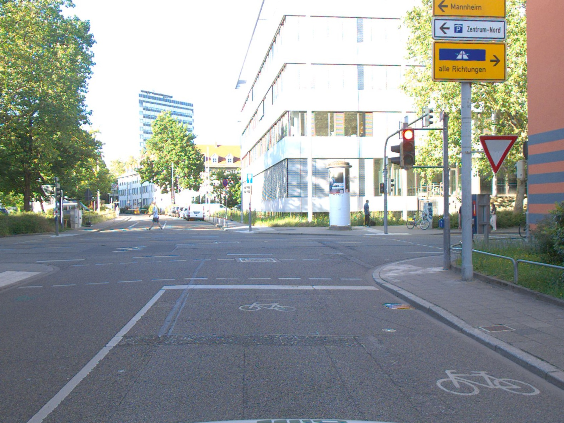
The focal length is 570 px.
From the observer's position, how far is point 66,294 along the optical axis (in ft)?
35.8

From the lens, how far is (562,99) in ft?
52.0

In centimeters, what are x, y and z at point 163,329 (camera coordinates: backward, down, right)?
(-728, 144, -152)

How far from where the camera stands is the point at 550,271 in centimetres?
982

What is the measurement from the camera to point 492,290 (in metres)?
10.1

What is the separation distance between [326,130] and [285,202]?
860cm

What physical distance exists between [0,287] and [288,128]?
3671 cm

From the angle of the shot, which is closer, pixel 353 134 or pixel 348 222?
pixel 348 222

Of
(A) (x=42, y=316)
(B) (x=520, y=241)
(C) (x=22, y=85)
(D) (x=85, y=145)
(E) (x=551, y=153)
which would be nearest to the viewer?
(A) (x=42, y=316)

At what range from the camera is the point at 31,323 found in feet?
26.6

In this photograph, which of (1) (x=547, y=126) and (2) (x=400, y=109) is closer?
(1) (x=547, y=126)

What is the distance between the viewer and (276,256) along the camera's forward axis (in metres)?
17.6

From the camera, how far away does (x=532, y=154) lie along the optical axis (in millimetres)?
17326

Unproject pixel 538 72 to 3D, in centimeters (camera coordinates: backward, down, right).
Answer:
(-1698, -393, 758)

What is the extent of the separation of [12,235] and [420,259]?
26523 mm

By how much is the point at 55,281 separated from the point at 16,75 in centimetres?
2081

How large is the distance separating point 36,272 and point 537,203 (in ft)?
47.1

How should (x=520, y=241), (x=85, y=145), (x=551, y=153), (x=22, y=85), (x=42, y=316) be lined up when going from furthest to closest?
(x=85, y=145)
(x=22, y=85)
(x=551, y=153)
(x=520, y=241)
(x=42, y=316)

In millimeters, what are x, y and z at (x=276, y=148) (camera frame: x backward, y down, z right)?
(-51768, -5485, -477)

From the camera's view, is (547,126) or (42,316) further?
(547,126)

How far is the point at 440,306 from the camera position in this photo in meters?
8.83

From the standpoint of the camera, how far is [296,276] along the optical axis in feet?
42.5

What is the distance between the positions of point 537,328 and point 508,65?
5.97 meters
